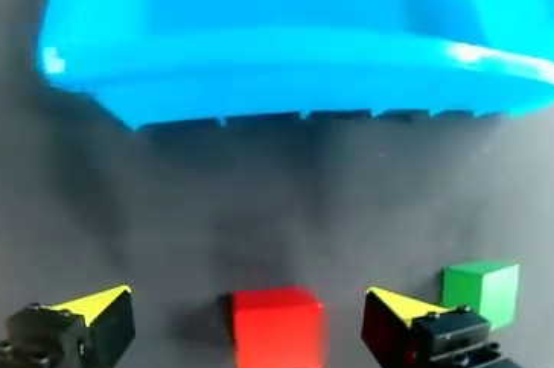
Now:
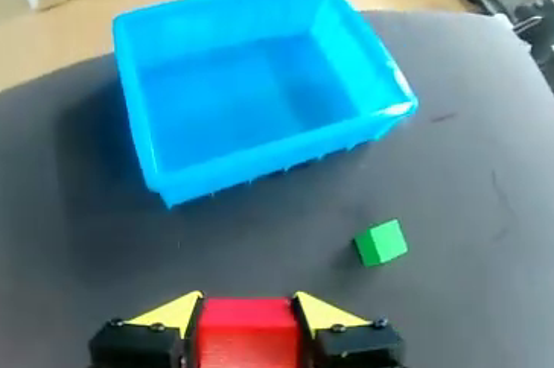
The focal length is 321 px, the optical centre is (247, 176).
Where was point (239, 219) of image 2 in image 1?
[261, 184]
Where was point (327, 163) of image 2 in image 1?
[440, 126]
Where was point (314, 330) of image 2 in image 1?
on the gripper
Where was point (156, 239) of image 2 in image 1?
[98, 182]
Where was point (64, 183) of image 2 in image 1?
[0, 61]
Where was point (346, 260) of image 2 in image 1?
hidden
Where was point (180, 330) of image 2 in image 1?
on the gripper
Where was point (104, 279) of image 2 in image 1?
[10, 227]
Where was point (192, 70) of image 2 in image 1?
out of view
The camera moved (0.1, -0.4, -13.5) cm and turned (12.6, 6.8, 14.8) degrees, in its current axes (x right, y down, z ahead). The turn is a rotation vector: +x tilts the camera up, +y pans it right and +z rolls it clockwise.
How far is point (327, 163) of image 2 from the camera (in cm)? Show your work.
Same point in image 1: (440, 126)
Lens distortion: too large to triangulate
Depth by eye ≈ 29.2 cm
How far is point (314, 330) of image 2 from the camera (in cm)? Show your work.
Same point in image 1: it moves with the camera, so can't triangulate
Depth by eye ≈ 8.1 cm
